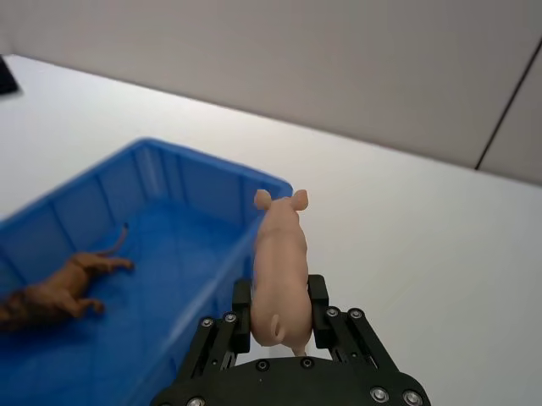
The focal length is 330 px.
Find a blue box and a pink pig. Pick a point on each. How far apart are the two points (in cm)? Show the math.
Blue box: pixel (183, 199), depth ≈ 36.7 cm
Pink pig: pixel (281, 310), depth ≈ 14.8 cm
Gap across the image ≈ 11.3 cm
Depth gap = 36.7 - 14.8 = 21.9 cm
Total distance = √(gap across the image² + depth gap²) = √(11.3² + 21.9²) = 24.6 cm
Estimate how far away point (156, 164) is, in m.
0.35
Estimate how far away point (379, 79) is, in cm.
44.4
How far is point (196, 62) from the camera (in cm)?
56.0
